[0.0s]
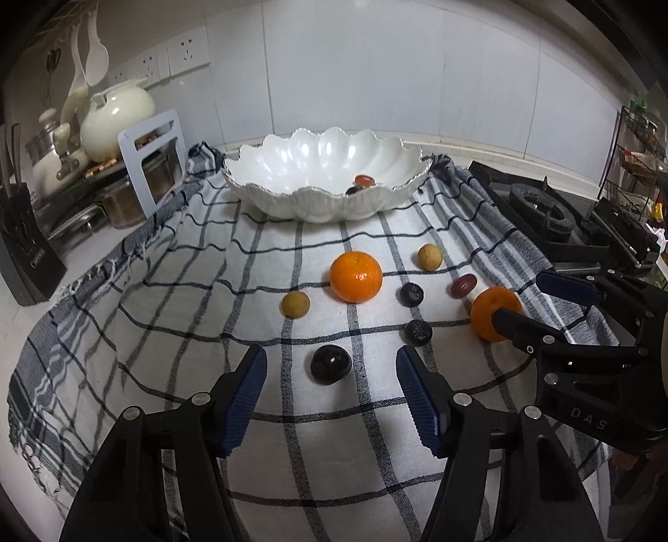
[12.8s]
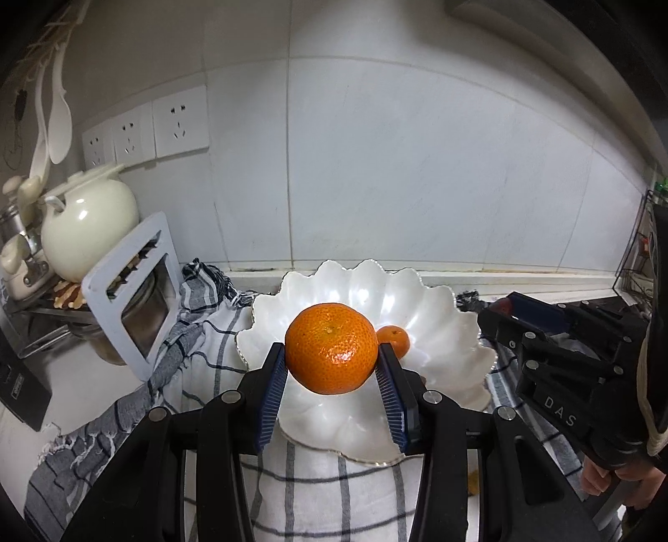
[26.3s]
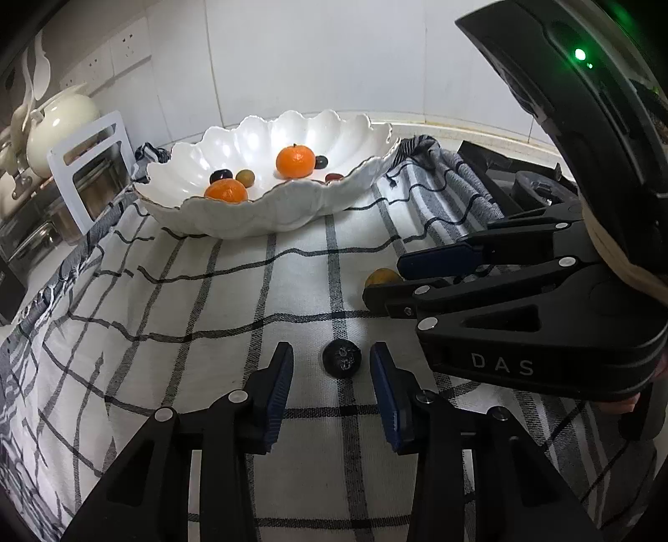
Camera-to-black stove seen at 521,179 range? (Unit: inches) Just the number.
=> 8.0
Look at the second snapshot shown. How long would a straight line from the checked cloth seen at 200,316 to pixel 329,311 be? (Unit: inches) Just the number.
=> 11.5
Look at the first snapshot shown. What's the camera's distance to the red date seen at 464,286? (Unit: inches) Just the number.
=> 8.5
